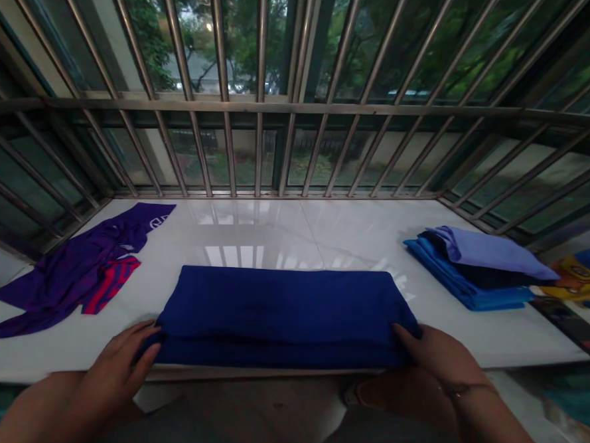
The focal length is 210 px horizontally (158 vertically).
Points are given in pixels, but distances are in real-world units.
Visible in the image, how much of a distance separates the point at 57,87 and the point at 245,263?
4.256ft

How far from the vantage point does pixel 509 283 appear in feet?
1.854

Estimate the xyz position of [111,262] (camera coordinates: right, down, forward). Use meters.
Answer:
(-0.488, 0.147, 0.473)

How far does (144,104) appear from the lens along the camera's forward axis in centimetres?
49.9

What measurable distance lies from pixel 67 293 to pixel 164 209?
43.4cm

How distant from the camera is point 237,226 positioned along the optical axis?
104.6 cm

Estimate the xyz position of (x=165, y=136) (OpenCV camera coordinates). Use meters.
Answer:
(-0.415, -0.359, 0.587)

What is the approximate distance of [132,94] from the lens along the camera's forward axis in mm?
509

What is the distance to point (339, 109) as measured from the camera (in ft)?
2.054

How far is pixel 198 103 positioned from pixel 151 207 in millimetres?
498

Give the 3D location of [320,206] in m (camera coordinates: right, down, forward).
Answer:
(0.108, -0.092, 1.002)

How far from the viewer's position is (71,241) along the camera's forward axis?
52.6 centimetres

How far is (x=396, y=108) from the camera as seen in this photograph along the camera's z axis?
2.154 ft

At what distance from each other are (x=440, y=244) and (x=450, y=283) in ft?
0.418

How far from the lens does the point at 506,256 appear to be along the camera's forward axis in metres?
0.574

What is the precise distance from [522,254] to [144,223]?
3.447 ft

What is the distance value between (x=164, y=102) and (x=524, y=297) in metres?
1.125

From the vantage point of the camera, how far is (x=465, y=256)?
561mm
